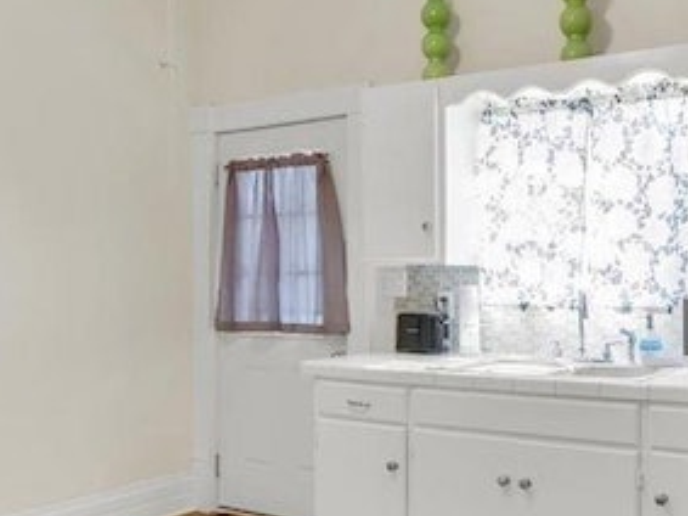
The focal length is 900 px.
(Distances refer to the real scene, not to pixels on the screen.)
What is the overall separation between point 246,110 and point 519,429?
252cm

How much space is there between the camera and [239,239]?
498 centimetres

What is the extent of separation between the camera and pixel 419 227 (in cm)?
383

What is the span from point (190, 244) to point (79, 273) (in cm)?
67

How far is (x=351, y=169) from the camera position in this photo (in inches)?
173

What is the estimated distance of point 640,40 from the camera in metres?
3.48

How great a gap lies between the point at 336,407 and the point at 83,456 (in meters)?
1.61

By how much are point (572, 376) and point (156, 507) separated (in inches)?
106

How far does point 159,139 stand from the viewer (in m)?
5.01

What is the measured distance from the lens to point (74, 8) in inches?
182

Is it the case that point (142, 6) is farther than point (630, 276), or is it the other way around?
point (142, 6)

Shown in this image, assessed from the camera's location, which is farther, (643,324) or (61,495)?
(61,495)

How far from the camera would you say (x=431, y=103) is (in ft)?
12.4

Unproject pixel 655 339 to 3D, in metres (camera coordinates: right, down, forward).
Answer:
(1.23, 0.33, 3.42)

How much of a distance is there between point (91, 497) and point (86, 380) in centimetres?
56

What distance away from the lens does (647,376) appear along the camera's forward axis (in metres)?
3.02

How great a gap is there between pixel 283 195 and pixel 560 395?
7.19ft

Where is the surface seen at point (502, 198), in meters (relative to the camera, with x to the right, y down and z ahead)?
(0.70, -0.26, 3.92)

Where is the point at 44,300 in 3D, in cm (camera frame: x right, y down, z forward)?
(-137, 20, 451)

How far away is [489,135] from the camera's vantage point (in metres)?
3.95
